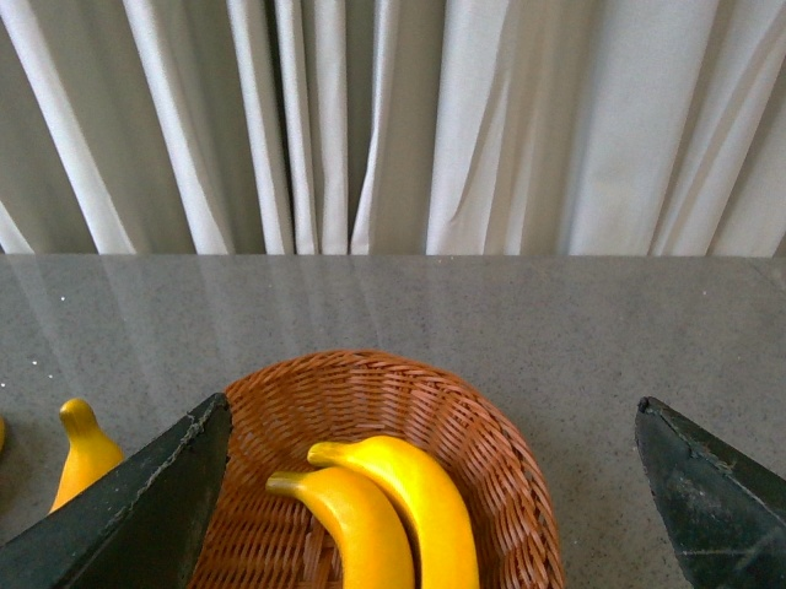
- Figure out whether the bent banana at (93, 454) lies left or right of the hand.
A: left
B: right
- A
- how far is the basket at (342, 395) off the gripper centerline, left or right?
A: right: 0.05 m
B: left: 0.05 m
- B
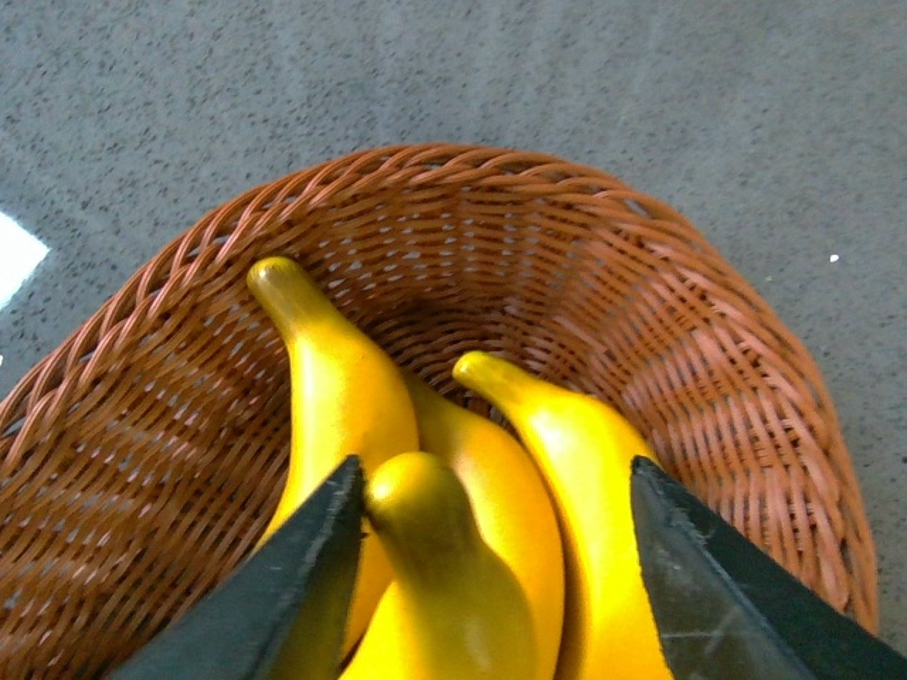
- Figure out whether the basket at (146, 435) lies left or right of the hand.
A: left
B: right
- A
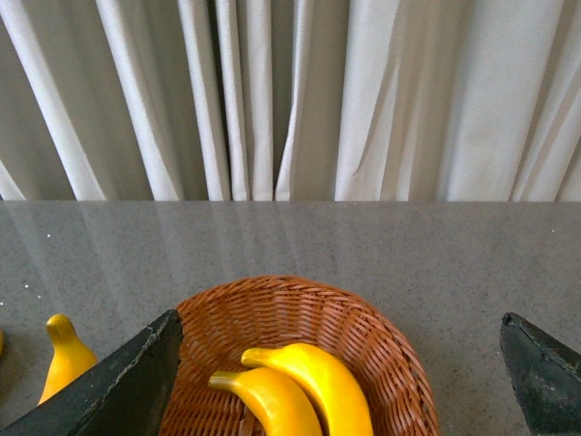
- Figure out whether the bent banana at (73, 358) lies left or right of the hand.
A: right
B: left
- B
